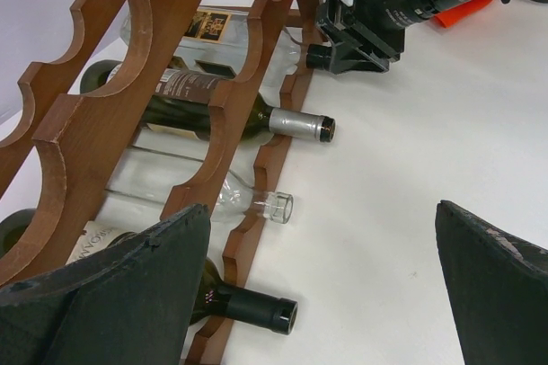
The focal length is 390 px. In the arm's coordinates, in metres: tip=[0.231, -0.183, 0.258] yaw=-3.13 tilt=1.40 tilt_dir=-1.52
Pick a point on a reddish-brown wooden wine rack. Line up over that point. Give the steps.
Reddish-brown wooden wine rack: pixel (75, 130)
Going straight down, the gripper lands at: (373, 308)
Gap right in the picture: about -0.116 m
Gap up in the picture: about 0.045 m
Picture right, in the arm's axes = (cos(yaw), sin(yaw)) = (cos(-3.13), sin(-3.13)) = (-1.000, -0.012)
Picture up, in the arm's axes = (-sin(yaw), cos(yaw)) = (0.012, -1.000)
Move = gap right * picture right + gap up * picture up = -0.116 * (-1.000, -0.012) + 0.045 * (0.012, -1.000) = (0.117, -0.044) m
Goal = tip + move = (0.231, -0.183) + (0.117, -0.044) = (0.348, -0.227) m
Distance to move = sqrt(0.117^2 + (-0.044)^2) = 0.125 m
Lined up before the move (within 0.02 m)? 0.125 >= 0.02, so no
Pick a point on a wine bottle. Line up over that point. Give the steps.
Wine bottle: pixel (178, 105)
Going straight down, the gripper lands at: (373, 308)
Gap right in the picture: about -0.189 m
Gap up in the picture: about 0.199 m
Picture right, in the arm's axes = (cos(yaw), sin(yaw)) = (cos(-3.13), sin(-3.13)) = (-1.000, -0.012)
Picture up, in the arm's axes = (-sin(yaw), cos(yaw)) = (0.012, -1.000)
Move = gap right * picture right + gap up * picture up = -0.189 * (-1.000, -0.012) + 0.199 * (0.012, -1.000) = (0.191, -0.197) m
Goal = tip + move = (0.231, -0.183) + (0.191, -0.197) = (0.422, -0.380) m
Distance to move = sqrt(0.191^2 + (-0.197)^2) = 0.274 m
Lined up before the move (within 0.02 m)? 0.274 >= 0.02, so no
